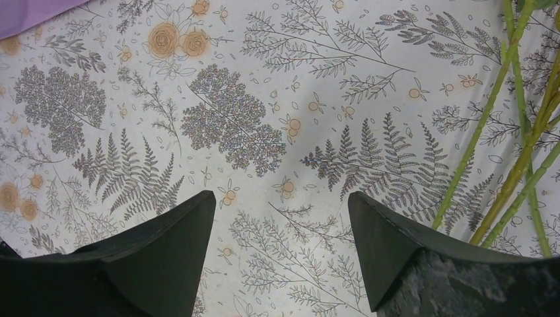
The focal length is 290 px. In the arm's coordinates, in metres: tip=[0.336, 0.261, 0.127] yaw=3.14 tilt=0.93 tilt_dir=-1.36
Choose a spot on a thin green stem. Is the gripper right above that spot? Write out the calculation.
Thin green stem: pixel (444, 208)
Where the gripper would land: (318, 184)
Error right in the picture: about 0.105 m
Error up in the picture: about -0.019 m
Picture right, in the arm's axes = (cos(yaw), sin(yaw)) = (cos(3.14), sin(3.14)) = (-1.000, 0.002)
Picture up, in the arm's axes = (-sin(yaw), cos(yaw)) = (-0.002, -1.000)
Move = error right * picture right + error up * picture up = 0.105 * (-1.000, 0.002) + (-0.019) * (-0.002, -1.000) = (-0.105, 0.019) m
New position = tip + move = (0.336, 0.261) + (-0.105, 0.019) = (0.231, 0.280) m
Length of the move = sqrt((-0.105)^2 + 0.019^2) = 0.107 m
Lined up (within 0.02 m)? 0.107 >= 0.02, so no
